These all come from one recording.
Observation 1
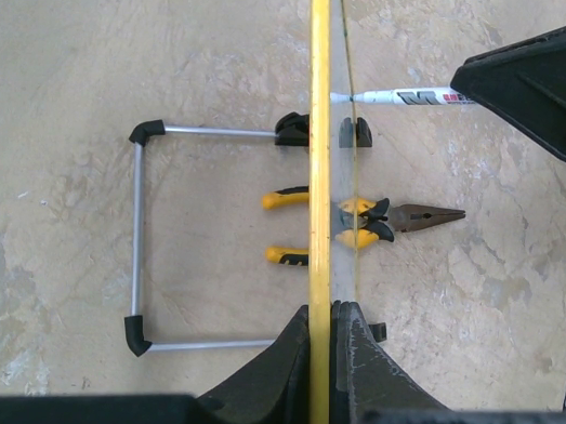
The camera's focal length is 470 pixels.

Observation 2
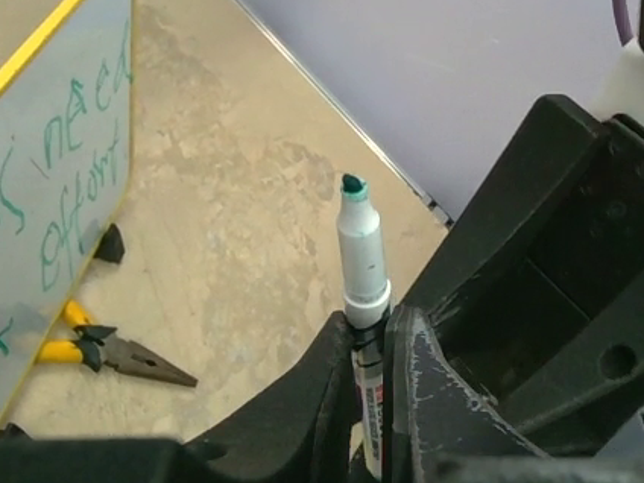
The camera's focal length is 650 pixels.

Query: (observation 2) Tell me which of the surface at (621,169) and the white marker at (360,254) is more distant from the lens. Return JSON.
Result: {"estimate": "surface at (621,169)"}
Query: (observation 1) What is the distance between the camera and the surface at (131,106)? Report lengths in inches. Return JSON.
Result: {"estimate_in": 13.8}
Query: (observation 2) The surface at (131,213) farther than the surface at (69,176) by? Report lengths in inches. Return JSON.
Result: {"estimate_in": 5.9}
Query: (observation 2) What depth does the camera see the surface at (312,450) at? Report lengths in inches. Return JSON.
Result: {"estimate_in": 3.0}
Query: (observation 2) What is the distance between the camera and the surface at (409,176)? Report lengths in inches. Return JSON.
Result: {"estimate_in": 30.9}
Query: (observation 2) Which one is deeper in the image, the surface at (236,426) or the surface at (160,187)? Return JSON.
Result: {"estimate": "surface at (160,187)"}
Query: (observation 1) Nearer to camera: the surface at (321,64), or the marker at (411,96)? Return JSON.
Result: {"estimate": "surface at (321,64)"}
